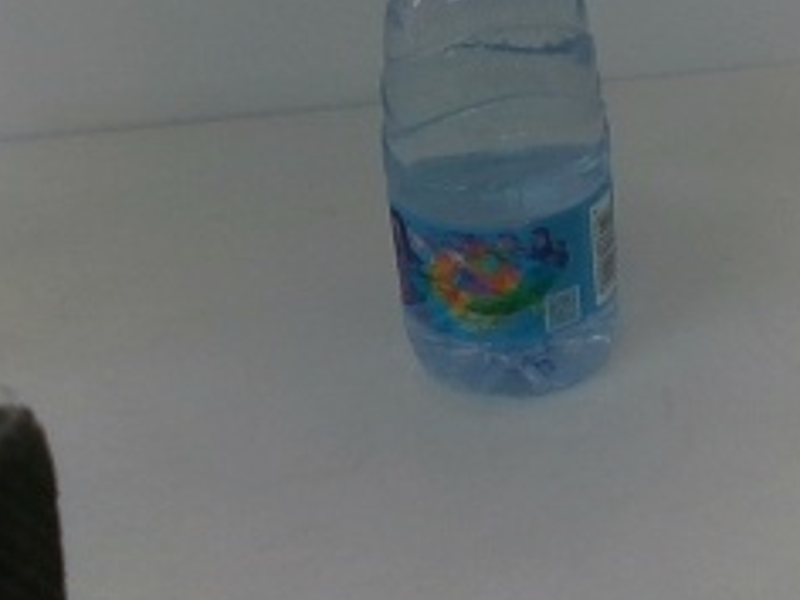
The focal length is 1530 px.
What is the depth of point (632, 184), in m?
0.565
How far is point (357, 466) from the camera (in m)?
0.428
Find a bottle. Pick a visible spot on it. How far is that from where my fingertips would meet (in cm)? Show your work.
Where the fingertips would meet: at (529, 518), depth ≈ 11.9 cm
Bottle: at (493, 83), depth ≈ 40.9 cm
Ahead = object depth - fingertip depth = 40.9 - 11.9 = 29.0 cm
Right of the fingertips ≈ 0.7 cm
Down from the fingertips ≈ -3.9 cm
Total distance = sqrt(ahead^2 + right^2 + down^2) = sqrt(29.0^2 + 0.7^2 + (-3.9)^2) = 29.3 cm
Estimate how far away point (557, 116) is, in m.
0.417
